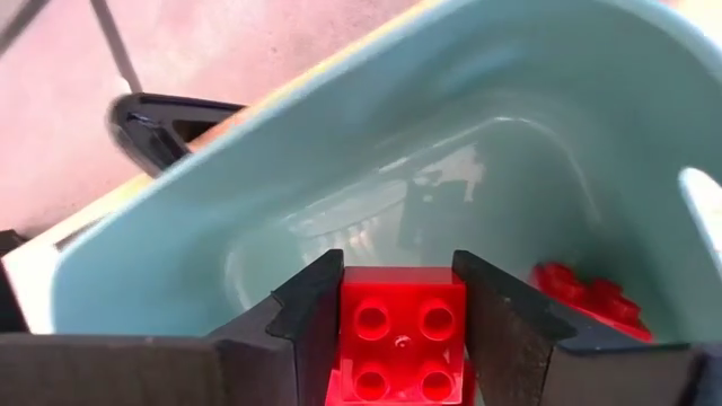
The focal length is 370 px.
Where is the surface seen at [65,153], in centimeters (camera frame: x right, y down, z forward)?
(-123.2, -21.8, 149.3)

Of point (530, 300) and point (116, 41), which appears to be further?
point (116, 41)

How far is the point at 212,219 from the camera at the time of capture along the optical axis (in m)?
0.165

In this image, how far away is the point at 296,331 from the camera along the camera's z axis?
0.204 ft

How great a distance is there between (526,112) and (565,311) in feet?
0.313

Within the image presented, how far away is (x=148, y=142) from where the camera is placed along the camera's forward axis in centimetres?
17.4

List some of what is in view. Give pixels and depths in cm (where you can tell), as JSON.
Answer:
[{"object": "teal bin", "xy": [337, 147]}, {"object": "red block", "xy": [402, 337], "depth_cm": 9.1}]

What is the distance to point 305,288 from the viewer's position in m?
0.079

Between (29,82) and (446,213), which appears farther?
(29,82)

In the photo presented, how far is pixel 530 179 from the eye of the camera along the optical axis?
0.144 meters

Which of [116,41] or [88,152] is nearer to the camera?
[116,41]

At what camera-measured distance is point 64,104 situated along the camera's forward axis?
146.9 cm

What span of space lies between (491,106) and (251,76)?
3.740 feet

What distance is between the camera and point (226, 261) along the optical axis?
19.9cm

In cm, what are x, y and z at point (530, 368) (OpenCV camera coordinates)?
(3.0, 2.9, 6.5)

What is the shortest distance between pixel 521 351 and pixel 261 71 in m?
1.203

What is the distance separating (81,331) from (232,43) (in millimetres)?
1194

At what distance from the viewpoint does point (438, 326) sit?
9.0 cm
